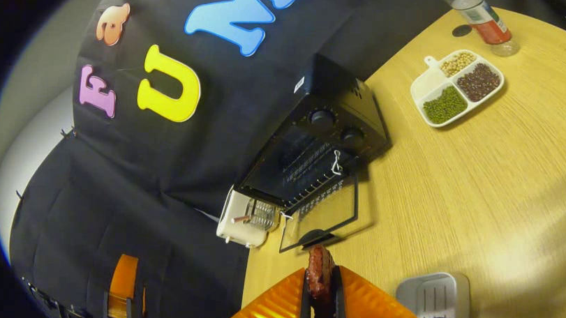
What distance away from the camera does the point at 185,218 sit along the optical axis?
110.8 cm

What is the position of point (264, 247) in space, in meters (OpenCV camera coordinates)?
(-0.071, 0.329, 0.695)

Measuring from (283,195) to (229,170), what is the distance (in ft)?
1.598

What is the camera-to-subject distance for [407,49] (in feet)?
1.442

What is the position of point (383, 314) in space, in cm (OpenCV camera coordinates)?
(4.0, 7.5, 6.7)

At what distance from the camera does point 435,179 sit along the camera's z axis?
243mm

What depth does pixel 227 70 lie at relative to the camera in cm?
65.5

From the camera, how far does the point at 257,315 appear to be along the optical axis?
7.5 cm

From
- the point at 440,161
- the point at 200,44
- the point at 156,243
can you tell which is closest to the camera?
the point at 440,161

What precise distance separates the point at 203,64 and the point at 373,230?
28.09 inches

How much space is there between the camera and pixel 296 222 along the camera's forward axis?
48.7 cm

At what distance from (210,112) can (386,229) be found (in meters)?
0.721

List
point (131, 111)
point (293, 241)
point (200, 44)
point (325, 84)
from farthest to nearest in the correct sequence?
point (131, 111), point (200, 44), point (293, 241), point (325, 84)

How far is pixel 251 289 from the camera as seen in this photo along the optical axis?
628 millimetres

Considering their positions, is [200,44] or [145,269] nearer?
[200,44]

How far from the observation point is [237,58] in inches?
24.49

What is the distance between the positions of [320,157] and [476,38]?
0.460 m

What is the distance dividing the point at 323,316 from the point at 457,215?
7.95 inches

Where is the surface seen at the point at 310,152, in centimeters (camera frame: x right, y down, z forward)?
(6.5, -1.8, 53.6)

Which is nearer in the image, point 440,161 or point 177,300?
point 440,161

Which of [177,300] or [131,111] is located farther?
[177,300]

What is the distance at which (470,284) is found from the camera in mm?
128

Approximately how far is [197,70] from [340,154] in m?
0.586
